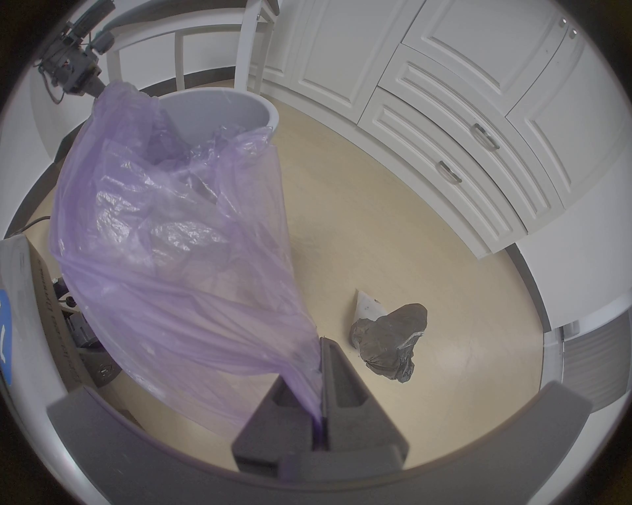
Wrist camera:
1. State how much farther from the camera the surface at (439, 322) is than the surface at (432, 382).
8.3 centimeters.
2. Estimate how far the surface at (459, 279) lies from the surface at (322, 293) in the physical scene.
52.7 centimeters.
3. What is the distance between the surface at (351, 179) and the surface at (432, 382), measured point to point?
63.5 centimeters.
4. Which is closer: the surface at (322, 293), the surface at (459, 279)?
The surface at (322, 293).
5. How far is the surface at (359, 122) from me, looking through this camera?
57.7 centimeters.
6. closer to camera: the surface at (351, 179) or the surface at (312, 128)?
The surface at (351, 179).
